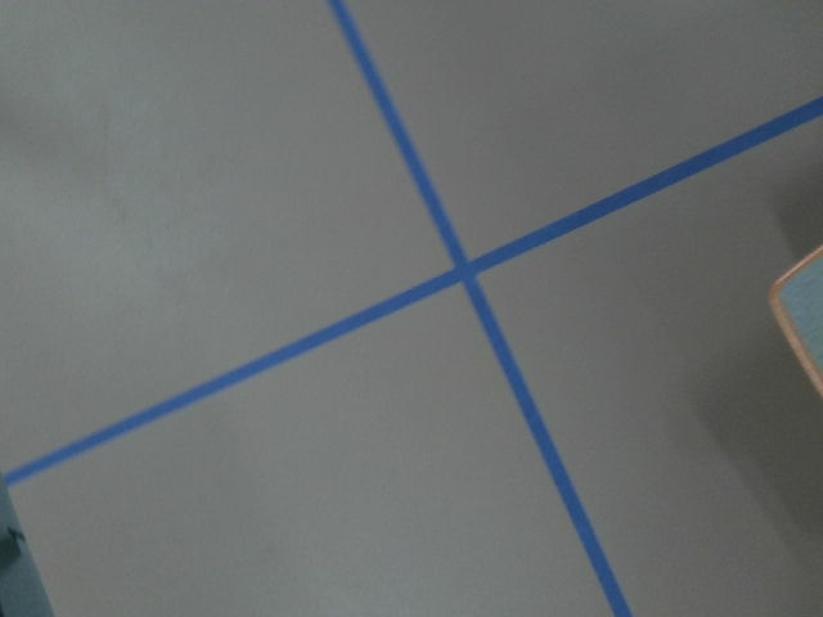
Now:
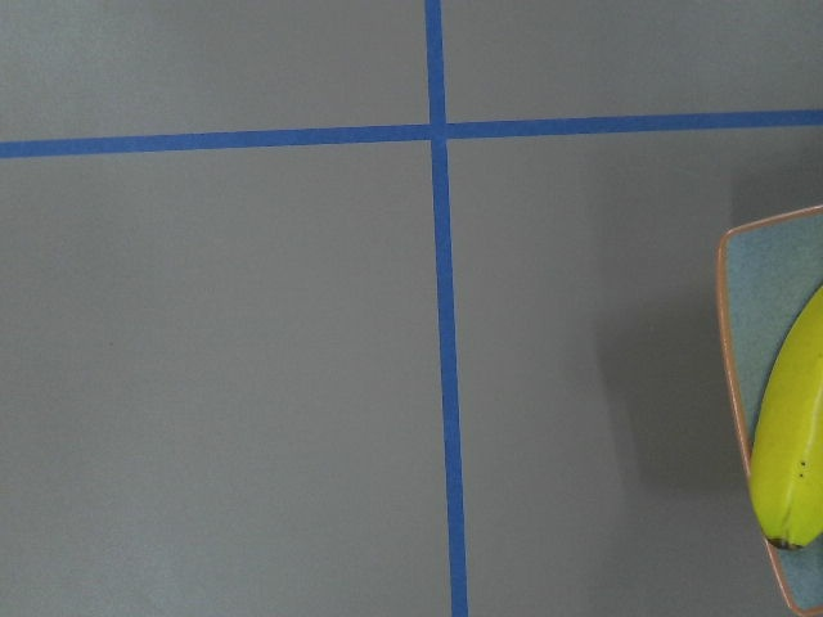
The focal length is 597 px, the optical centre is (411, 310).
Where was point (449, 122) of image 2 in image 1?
[471, 260]
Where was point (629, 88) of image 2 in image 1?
[626, 157]
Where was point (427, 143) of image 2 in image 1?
[460, 285]
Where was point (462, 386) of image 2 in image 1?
[579, 493]
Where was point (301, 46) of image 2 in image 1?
[323, 248]
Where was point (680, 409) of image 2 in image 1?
[811, 444]
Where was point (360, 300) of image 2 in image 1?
[456, 446]
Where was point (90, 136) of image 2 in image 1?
[192, 389]
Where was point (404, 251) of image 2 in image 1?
[477, 388]
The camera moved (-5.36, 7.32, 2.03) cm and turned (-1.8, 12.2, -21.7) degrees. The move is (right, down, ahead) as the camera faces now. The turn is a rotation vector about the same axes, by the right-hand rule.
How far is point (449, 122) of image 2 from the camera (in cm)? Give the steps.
Same point in image 1: (471, 260)
Lens distortion: small
Without the rotation = (471, 260) rotated by (1.8, -12.2, 21.7) degrees = (364, 243)
Parallax in y = 243 - 122 = 121 px
Pixels from centre = 243 - 310 = -67 px
Depth = (focal length * move down - pixels from centre * move ahead) / parallax = (597 * 7.32 - (-67) * 2.03) / 121 = (4370.04 - (-136.01)) / 121 = 4506.05 / 121 = 37.2 cm
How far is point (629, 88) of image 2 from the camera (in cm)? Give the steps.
Same point in image 1: (626, 157)
Lens distortion: small
Without the rotation = (626, 157) rotated by (1.8, -12.2, 21.7) degrees = (536, 210)
Parallax in y = 210 - 88 = 122 px
Pixels from centre = 210 - 310 = -100 px
Depth = (focal length * move down - pixels from centre * move ahead) / parallax = (597 * 7.32 - (-100) * 2.03) / 122 = (4370.04 - (-203)) / 122 = 4573.04 / 122 = 37.5 cm
